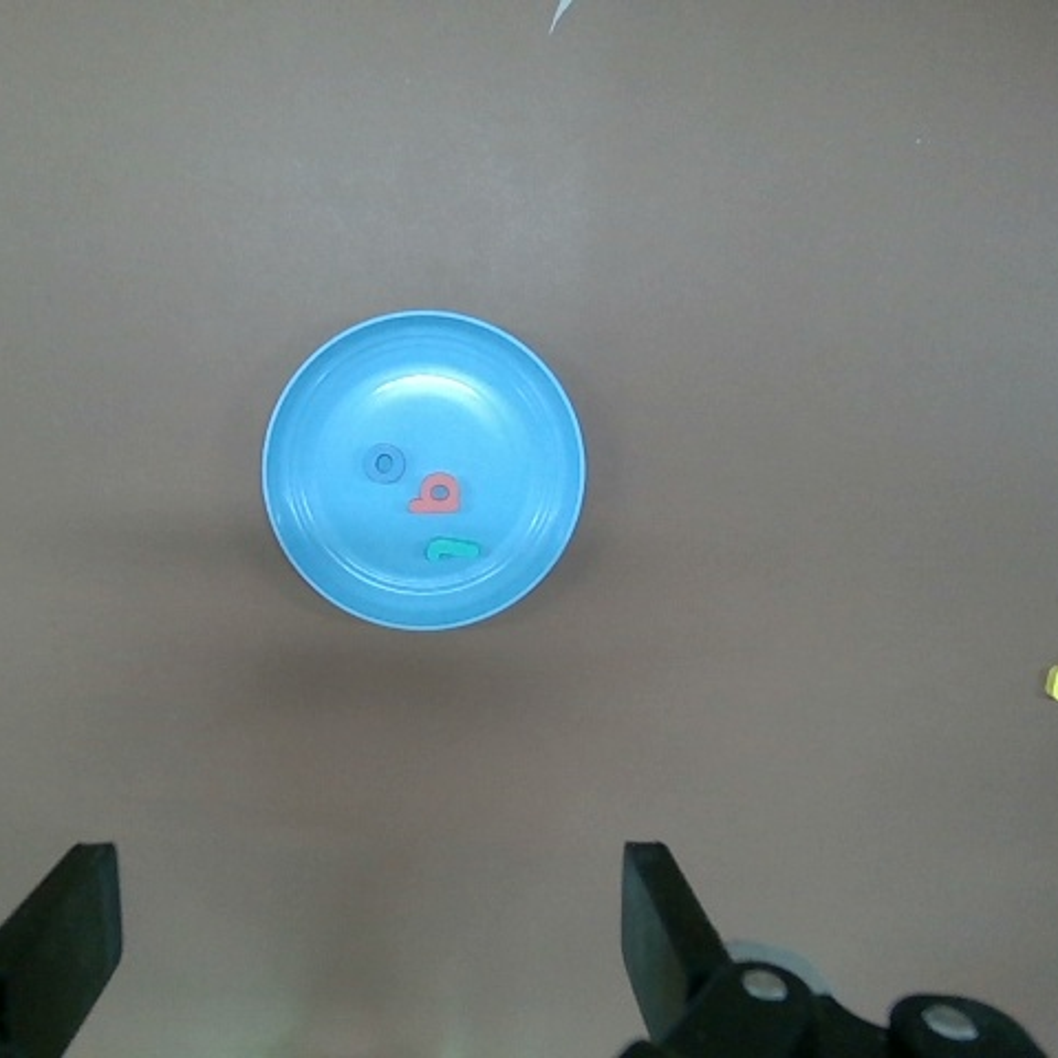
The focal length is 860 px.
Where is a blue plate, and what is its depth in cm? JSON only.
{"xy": [424, 472], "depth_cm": 54.3}
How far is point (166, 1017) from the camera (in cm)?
63.1
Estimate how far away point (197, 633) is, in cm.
56.7
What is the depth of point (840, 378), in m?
0.542
